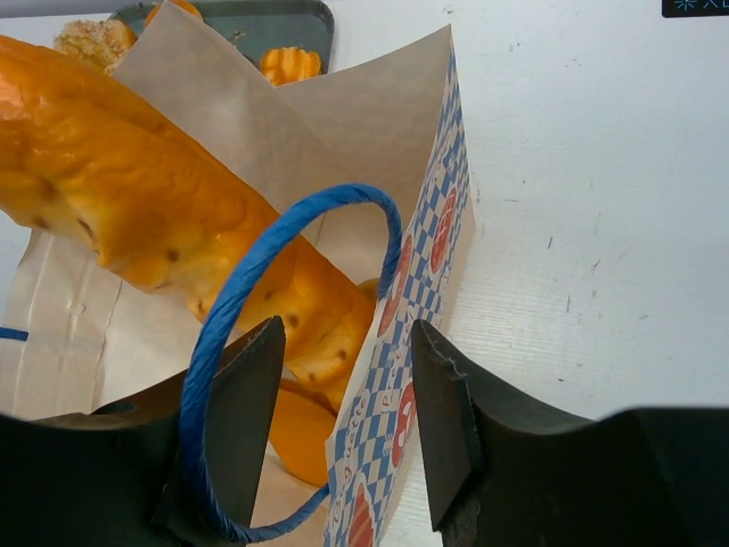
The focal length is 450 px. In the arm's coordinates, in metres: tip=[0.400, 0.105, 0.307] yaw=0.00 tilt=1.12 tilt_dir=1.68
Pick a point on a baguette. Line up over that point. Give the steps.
Baguette: at (99, 171)
Where the gripper would land: (345, 329)
Error right in the picture ≈ -0.090 m
Error up in the picture ≈ 0.058 m
Picture right, in the arm's axes = (cos(yaw), sin(yaw)) = (cos(0.00), sin(0.00)) = (1.000, 0.000)
Picture up, in the arm's axes = (-sin(yaw), cos(yaw)) = (0.000, 1.000)
Move = error right × picture right + error up × picture up = -0.090 × (1.000, 0.000) + 0.058 × (0.000, 1.000) = (-0.090, 0.058) m
New position = tip + move = (0.400, 0.105) + (-0.090, 0.058) = (0.310, 0.163) m
Distance to move = √((-0.090)² + 0.058²) = 0.107 m
Already lined up (within 0.02 m)? 0.107 ≥ 0.02, so no
